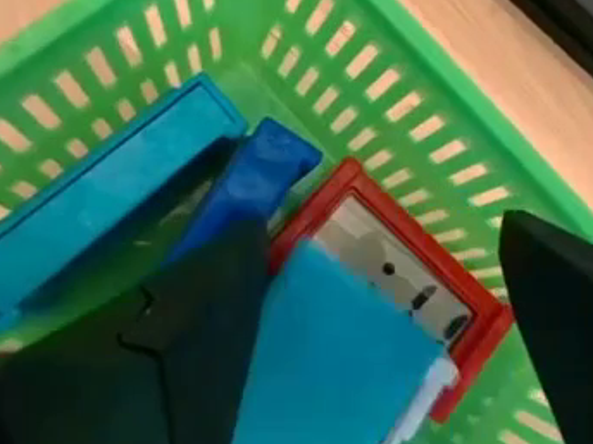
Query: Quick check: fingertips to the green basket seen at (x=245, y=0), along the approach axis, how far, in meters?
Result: 0.033 m
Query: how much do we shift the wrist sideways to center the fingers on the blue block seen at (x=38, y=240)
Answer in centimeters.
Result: Left: 6.7 cm
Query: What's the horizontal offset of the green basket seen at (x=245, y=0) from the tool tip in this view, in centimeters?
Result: Left: 3.1 cm
